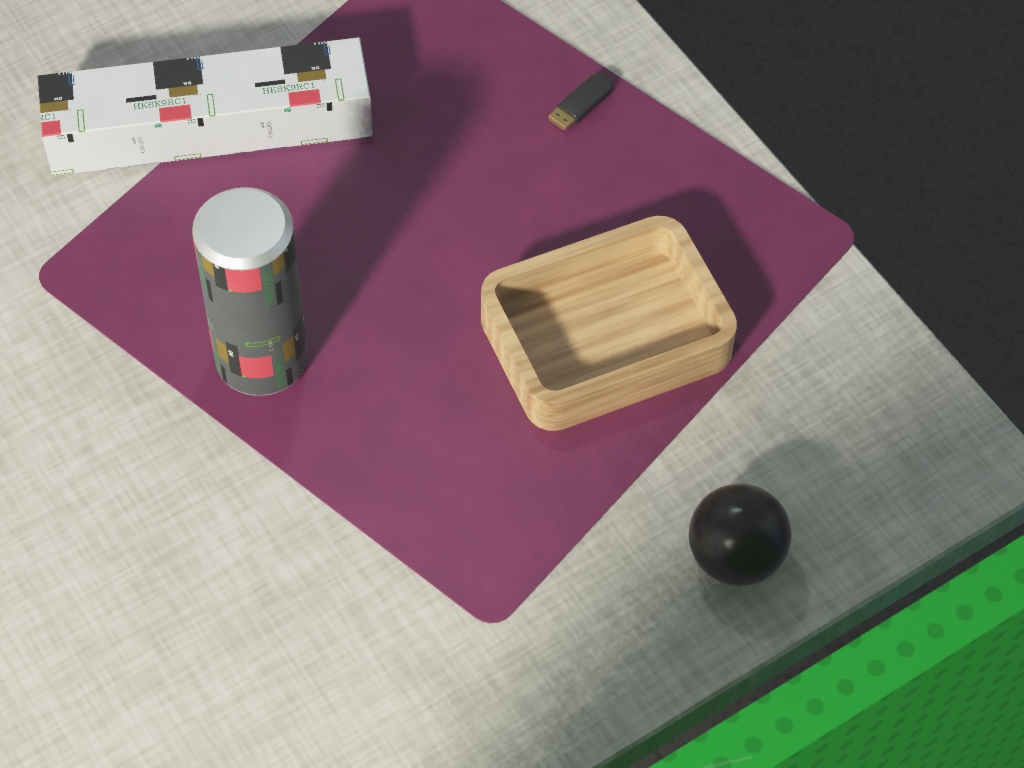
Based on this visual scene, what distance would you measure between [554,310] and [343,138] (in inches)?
7.05

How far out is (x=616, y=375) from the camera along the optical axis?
127.5 centimetres

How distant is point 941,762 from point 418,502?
508 mm

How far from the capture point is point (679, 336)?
1322 millimetres

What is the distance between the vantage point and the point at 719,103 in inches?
55.88

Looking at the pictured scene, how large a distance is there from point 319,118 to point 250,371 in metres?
0.186

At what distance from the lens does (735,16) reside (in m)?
2.291

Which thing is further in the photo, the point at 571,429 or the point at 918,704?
the point at 571,429

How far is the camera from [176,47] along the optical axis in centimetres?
143.6

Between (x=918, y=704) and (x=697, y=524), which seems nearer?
(x=918, y=704)

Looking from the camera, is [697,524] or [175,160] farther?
[175,160]

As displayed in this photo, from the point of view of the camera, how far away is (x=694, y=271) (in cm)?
131.4

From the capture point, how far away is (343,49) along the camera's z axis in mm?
1384

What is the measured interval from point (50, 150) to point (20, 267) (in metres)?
0.073

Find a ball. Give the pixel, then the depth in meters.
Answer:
[740,534], 1.201 meters

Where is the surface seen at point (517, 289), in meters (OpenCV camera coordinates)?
(0.003, -0.055, 1.323)

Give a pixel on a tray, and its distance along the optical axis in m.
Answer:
[607, 322], 1.327 m

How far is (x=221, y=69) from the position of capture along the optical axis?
4.510 feet

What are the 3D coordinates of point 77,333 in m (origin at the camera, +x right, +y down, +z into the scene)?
(-0.252, -0.029, 1.322)
